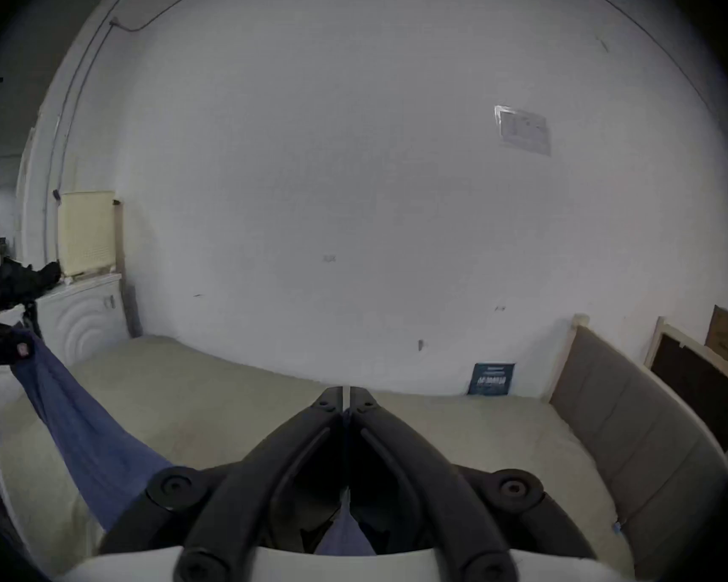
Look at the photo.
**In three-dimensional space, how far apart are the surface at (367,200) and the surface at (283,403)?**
73.2 cm

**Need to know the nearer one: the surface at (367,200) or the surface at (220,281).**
the surface at (367,200)

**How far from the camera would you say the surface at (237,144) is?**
73.6 cm

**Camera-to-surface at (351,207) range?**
75.3 cm

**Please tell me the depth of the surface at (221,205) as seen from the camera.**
80.7 cm

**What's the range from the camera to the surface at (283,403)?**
73.0 cm

